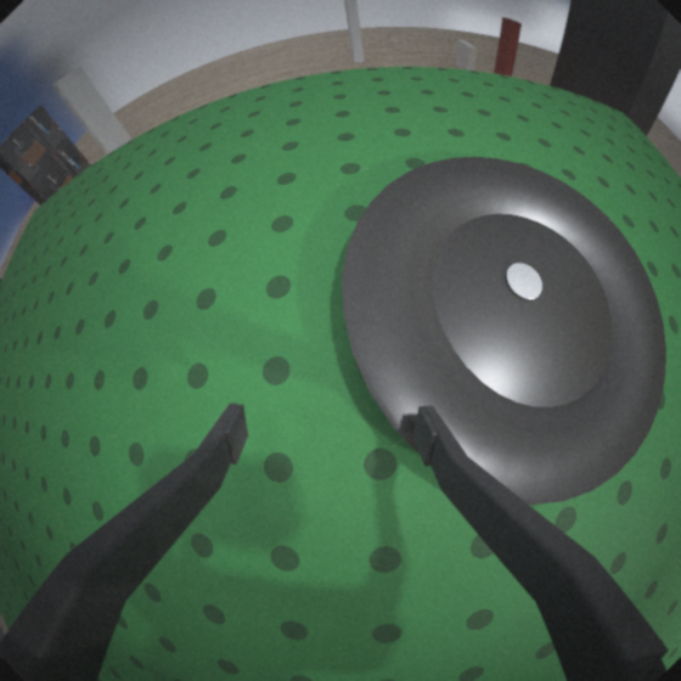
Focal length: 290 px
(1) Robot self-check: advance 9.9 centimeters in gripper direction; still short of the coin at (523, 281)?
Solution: no
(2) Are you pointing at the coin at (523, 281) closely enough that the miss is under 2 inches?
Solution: no
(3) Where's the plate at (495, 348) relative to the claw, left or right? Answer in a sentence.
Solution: The plate at (495, 348) lies to the gripper's right.
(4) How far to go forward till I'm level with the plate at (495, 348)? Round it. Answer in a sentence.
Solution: Along the gripper's pointing direction, the plate at (495, 348) lies ahead of the fingertips by 3 centimeters.
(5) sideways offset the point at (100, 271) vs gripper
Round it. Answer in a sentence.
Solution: The arm's lateral step to align the jaws with the point at (100, 271) is 21 centimeters to the left.
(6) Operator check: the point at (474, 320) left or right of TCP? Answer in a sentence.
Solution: Relative to my fingers, the point at (474, 320) is on my right.
